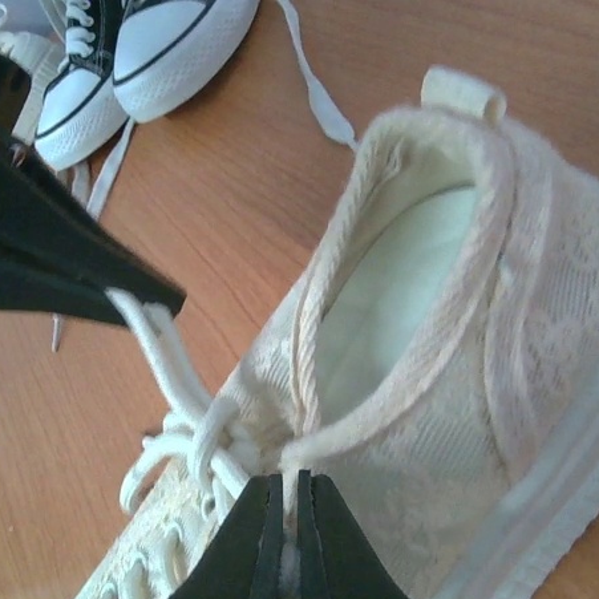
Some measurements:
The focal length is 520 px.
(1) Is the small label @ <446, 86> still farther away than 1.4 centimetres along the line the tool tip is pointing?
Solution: yes
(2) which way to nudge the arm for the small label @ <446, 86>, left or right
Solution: Easy: right.
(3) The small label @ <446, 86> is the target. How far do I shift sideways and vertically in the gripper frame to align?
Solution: It's 2.6 centimetres right and 6.9 centimetres up.
